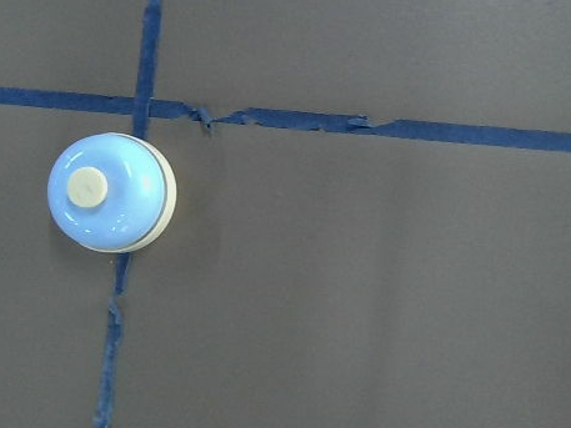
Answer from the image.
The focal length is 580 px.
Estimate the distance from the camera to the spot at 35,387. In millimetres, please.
319 mm

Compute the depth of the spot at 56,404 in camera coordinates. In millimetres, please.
317 mm

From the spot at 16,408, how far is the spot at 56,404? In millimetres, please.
23 mm

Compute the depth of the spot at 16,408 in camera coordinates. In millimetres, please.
319 mm

